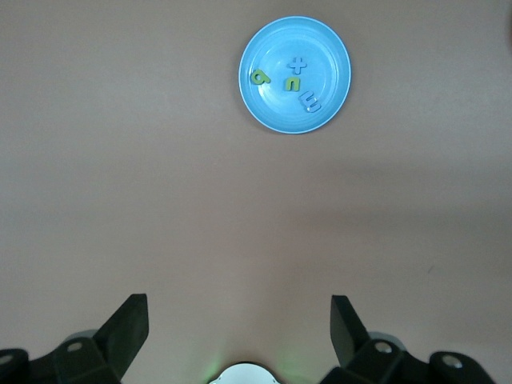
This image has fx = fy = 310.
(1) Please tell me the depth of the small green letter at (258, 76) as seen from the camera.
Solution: about 56.7 cm
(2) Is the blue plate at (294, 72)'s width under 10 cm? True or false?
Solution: false
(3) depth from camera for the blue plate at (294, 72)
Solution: about 56.7 cm
